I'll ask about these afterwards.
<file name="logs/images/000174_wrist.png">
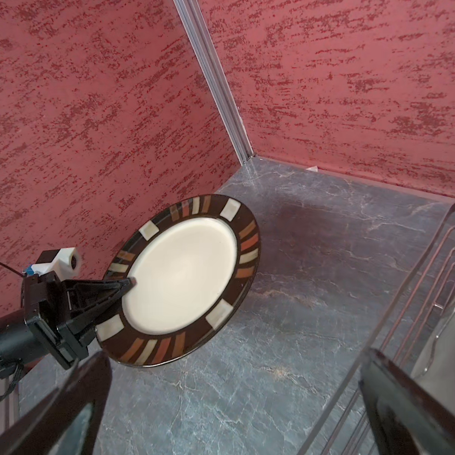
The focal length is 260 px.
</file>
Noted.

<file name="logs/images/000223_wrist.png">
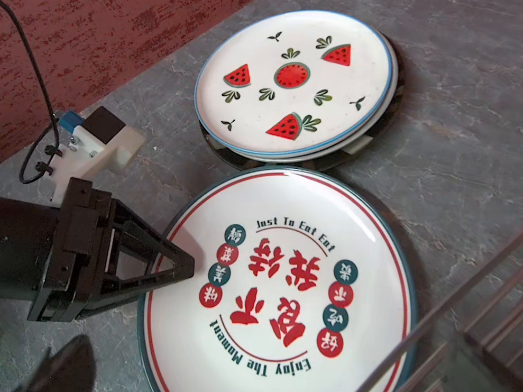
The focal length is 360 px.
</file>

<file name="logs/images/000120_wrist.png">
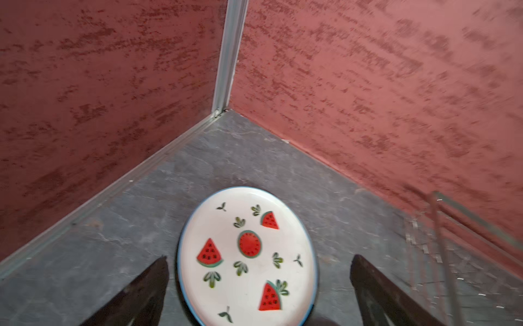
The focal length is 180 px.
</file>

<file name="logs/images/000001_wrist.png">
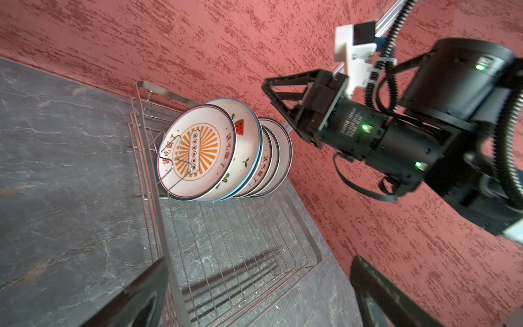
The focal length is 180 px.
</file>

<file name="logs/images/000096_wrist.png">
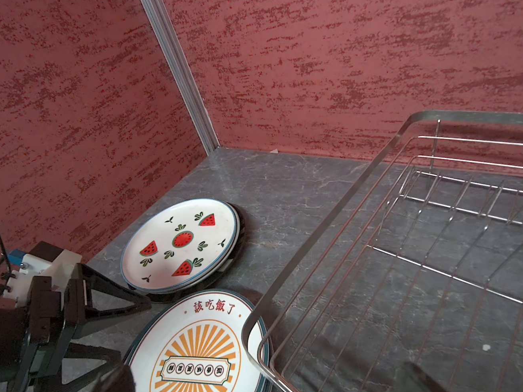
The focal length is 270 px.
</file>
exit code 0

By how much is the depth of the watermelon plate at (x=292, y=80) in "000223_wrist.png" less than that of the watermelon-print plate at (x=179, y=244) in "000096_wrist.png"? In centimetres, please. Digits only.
8.7

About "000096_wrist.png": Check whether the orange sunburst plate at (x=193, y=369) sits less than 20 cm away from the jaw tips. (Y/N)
N

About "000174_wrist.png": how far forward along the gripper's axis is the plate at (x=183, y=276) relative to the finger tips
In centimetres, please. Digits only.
19.8

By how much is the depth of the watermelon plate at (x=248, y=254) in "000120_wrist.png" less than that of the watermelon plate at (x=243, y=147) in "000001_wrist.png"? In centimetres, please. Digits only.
7.4

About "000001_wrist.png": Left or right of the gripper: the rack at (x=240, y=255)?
left

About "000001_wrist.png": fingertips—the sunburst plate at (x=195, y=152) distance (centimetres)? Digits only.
29.7

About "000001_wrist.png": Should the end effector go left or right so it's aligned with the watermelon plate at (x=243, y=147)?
left

